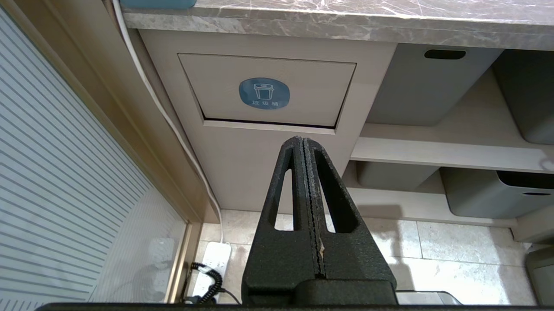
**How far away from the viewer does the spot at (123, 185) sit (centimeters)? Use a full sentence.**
The range from the camera to the spot at (123, 185) is 59 cm.

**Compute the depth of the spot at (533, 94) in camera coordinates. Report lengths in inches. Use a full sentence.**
From where the picture was taken, the spot at (533, 94) is about 29 in away.

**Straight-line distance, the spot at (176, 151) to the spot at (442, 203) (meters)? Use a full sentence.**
From the spot at (176, 151) to the spot at (442, 203) it is 1.01 m.

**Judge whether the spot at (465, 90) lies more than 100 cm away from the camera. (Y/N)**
N

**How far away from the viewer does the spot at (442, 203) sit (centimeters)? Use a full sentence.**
Relative to the camera, the spot at (442, 203) sits at a depth of 112 cm.

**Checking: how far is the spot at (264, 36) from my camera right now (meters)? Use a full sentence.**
The range from the camera to the spot at (264, 36) is 0.43 m.

